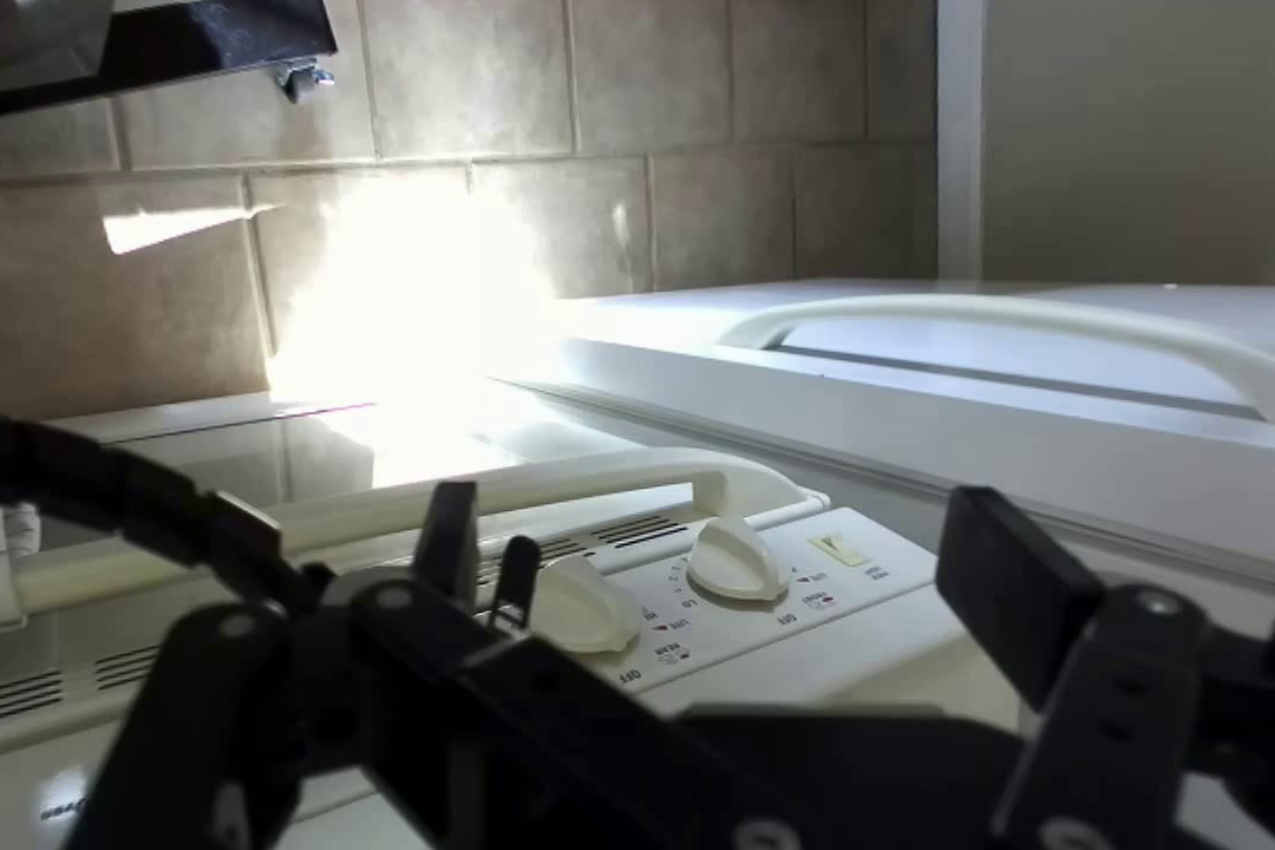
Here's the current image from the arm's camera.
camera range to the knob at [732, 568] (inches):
16.4
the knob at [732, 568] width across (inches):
1.9
